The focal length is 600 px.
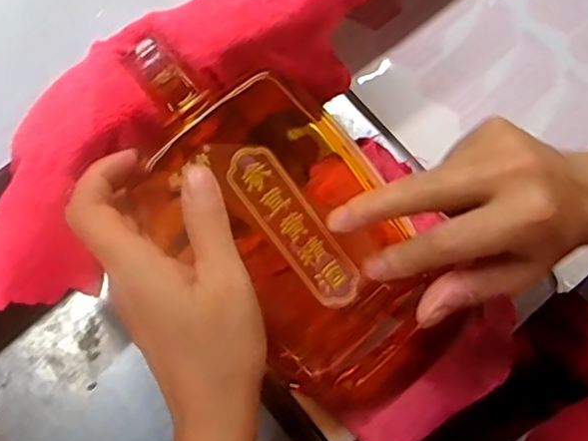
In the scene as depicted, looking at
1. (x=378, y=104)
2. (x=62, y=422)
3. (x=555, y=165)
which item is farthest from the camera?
(x=378, y=104)

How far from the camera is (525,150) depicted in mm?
275

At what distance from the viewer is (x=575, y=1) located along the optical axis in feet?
1.55

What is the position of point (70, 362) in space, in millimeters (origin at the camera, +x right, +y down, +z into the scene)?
(-146, 93, 391)

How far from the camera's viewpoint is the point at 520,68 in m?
0.46

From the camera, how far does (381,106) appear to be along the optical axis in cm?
43.6

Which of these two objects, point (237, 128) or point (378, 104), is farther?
point (378, 104)

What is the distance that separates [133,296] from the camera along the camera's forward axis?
0.26 meters

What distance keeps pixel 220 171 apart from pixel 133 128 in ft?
0.15

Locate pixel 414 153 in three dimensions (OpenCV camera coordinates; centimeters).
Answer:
(8.5, -4.8, 42.6)

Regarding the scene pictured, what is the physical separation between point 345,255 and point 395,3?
9.82 inches

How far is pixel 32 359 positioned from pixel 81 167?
0.18 m

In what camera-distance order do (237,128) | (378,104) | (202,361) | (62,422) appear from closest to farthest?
(202,361), (237,128), (62,422), (378,104)

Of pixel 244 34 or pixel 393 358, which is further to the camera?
pixel 393 358

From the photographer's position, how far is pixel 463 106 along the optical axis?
1.455 ft

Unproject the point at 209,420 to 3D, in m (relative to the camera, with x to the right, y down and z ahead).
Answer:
(-0.037, 0.087, 0.262)

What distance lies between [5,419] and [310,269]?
235mm

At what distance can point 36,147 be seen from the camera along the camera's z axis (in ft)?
0.89

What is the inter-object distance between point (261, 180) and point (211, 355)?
0.285ft

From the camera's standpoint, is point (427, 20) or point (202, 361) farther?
point (427, 20)

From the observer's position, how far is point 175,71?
294 mm

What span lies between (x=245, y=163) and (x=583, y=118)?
0.29 m

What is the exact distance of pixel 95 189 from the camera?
0.873 ft
